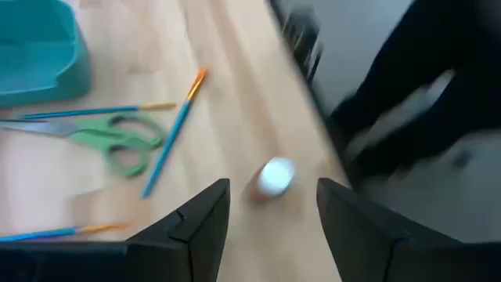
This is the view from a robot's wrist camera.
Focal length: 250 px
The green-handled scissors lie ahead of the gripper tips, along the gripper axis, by 18.4 cm.
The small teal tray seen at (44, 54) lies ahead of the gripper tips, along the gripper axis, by 24.0 cm.
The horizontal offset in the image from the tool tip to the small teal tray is 27.6 cm left.
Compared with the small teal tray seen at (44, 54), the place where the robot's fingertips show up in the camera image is lower.
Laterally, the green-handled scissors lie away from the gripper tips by 19.5 cm left.
